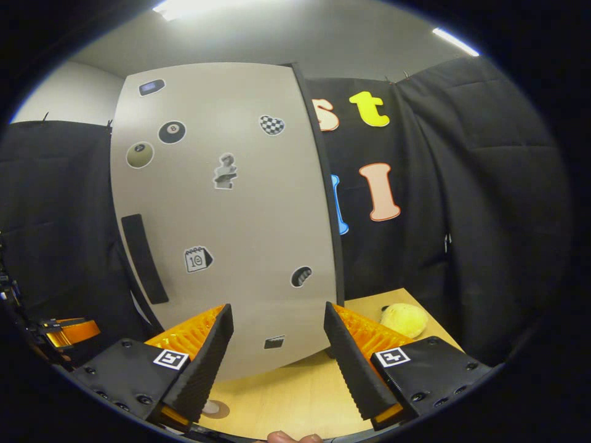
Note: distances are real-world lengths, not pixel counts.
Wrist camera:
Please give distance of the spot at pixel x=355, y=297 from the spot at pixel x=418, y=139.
951 mm.
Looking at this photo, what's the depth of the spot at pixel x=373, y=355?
67 mm.
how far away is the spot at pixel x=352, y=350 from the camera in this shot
79 mm.
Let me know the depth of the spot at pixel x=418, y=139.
779 mm.
